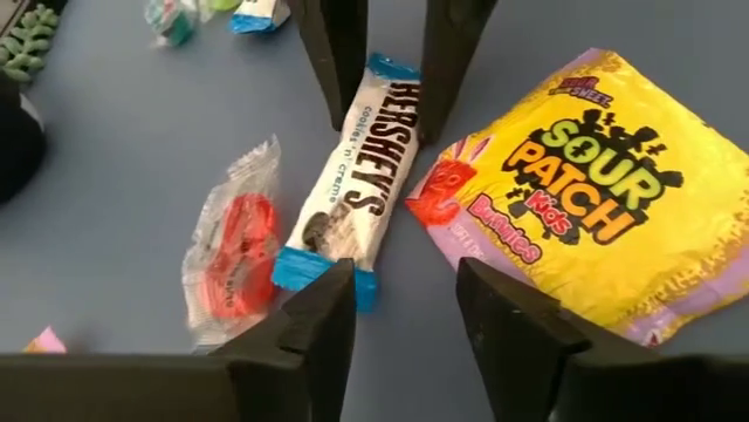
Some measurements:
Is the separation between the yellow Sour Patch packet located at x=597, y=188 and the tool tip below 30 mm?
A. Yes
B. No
B
